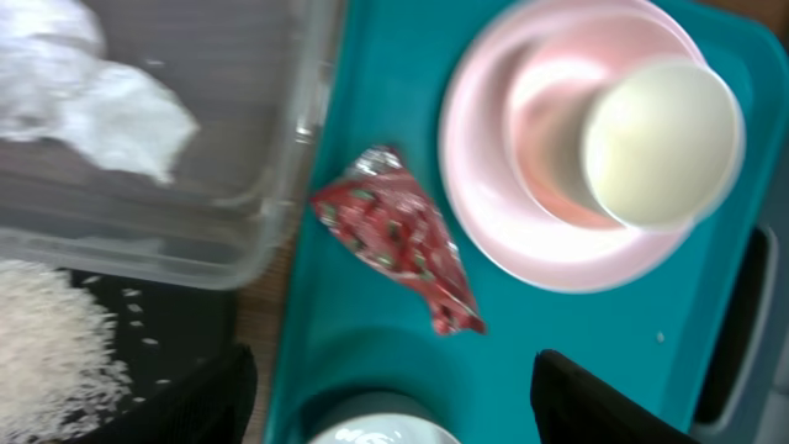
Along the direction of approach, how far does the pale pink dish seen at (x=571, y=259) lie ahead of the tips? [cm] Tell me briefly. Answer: Close to 16.0 centimetres.
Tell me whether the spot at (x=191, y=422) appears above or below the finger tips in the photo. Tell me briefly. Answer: The spot at (x=191, y=422) appears below the finger tips in the photo.
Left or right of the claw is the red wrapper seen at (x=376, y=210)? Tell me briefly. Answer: It's left for the red wrapper seen at (x=376, y=210).
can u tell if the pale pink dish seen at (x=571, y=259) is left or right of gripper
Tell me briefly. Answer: Right, as far as I can tell.
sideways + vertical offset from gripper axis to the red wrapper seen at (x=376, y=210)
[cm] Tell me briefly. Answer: Shift 1.0 centimetres to the left and 2.3 centimetres down.
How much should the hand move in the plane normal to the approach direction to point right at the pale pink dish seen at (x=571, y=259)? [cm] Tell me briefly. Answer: Go 11.9 centimetres to the right and 6.8 centimetres down.
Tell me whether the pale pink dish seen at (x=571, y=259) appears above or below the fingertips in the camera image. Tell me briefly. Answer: In the camera image, the pale pink dish seen at (x=571, y=259) is above the fingertips.
